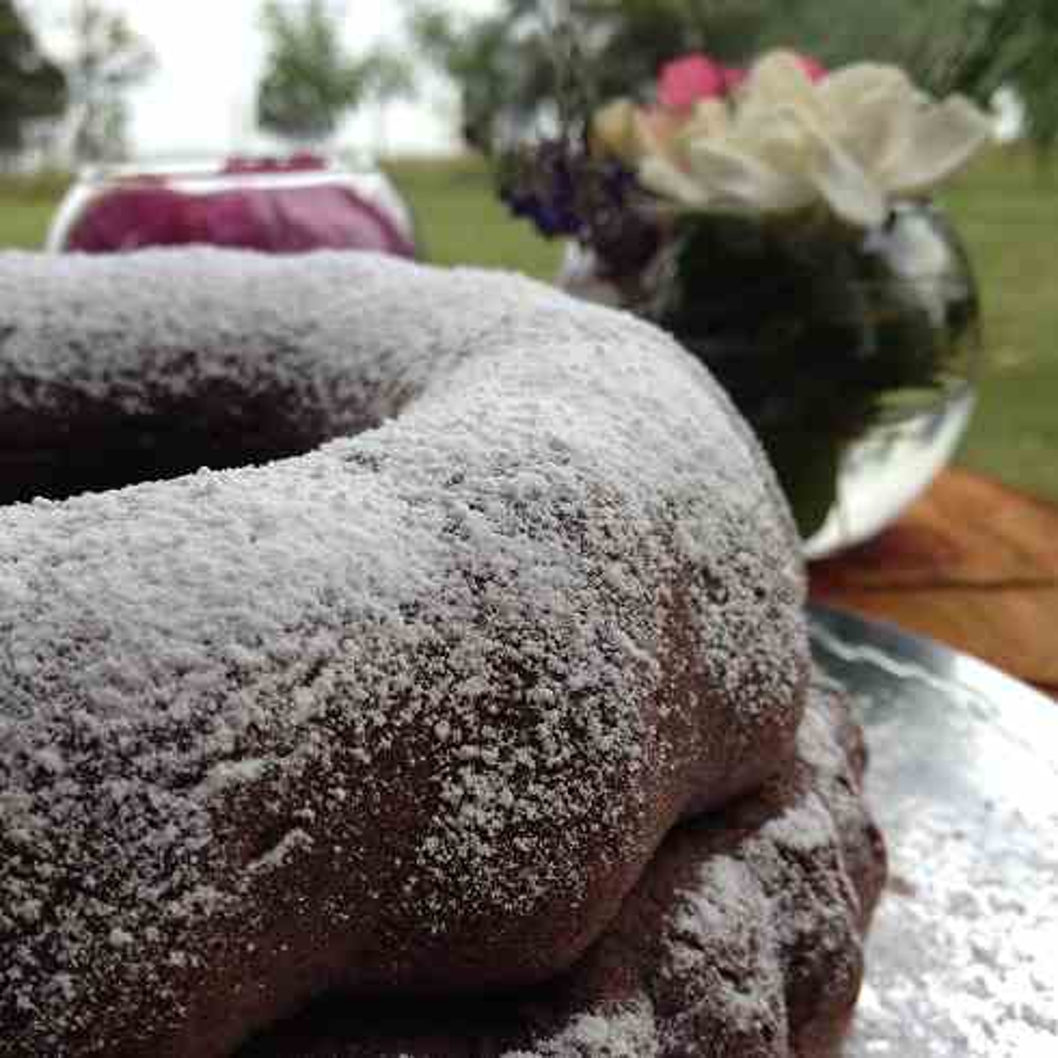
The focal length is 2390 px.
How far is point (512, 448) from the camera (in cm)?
44.4
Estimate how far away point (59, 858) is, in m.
0.39
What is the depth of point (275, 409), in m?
0.53
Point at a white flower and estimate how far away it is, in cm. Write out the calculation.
Position in the image: (799, 143)
Edge pixels: (605, 143), (989, 134)
Size in pixels = sqrt((989 - 605)^2 + (143 - 134)^2) = 384 px
Actual size ≈ 10.6 cm
Depth = focal length * actual size / size in pixels = 2390 * 10.6 / 384 = 66.0 cm
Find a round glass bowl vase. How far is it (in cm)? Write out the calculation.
Position in the image: (828, 355)
Edge pixels: (573, 251), (957, 445)
Size in pixels = sqrt((957 - 573)^2 + (445 - 251)^2) = 430 px
Actual size ≈ 12.2 cm
Depth = focal length * actual size / size in pixels = 2390 * 12.2 / 430 = 67.8 cm
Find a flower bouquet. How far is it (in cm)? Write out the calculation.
Position in the image: (776, 242)
Edge pixels: (599, 109), (961, 376)
Size in pixels = sqrt((961 - 599)^2 + (376 - 109)^2) = 450 px
Actual size ≈ 12.7 cm
Depth = focal length * actual size / size in pixels = 2390 * 12.7 / 450 = 67.5 cm
